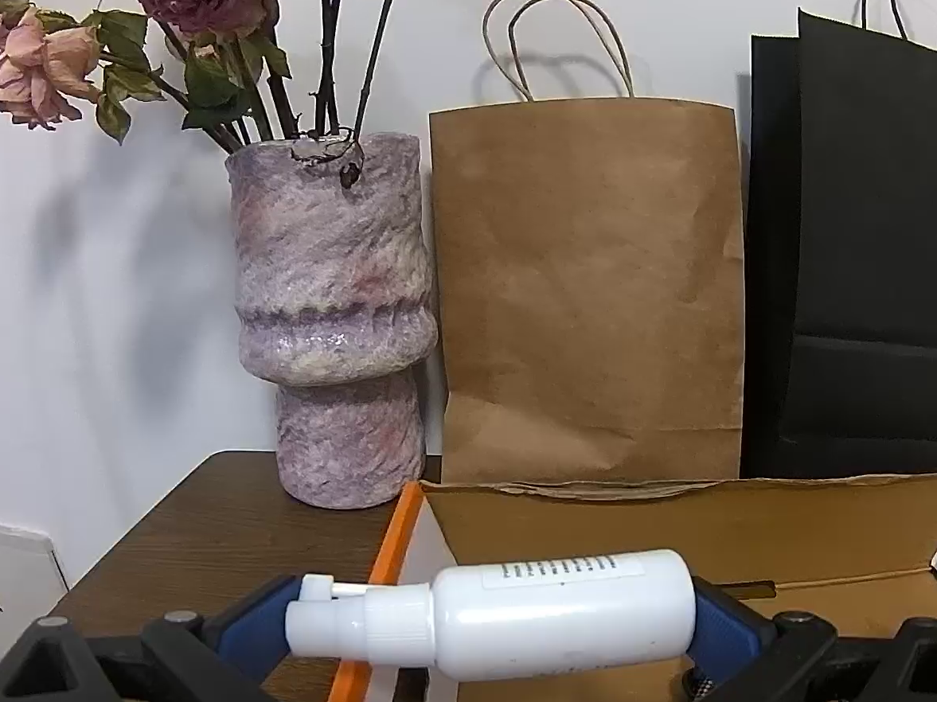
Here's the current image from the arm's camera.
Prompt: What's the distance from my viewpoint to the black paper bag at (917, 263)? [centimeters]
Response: about 27.9 cm

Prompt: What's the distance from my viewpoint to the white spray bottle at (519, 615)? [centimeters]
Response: about 12.4 cm

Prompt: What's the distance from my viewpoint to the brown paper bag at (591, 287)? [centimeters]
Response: about 35.6 cm

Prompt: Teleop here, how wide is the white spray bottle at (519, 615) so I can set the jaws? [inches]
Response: about 1.1 in

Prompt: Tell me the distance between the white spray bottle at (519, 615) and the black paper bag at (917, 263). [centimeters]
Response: about 32.6 cm

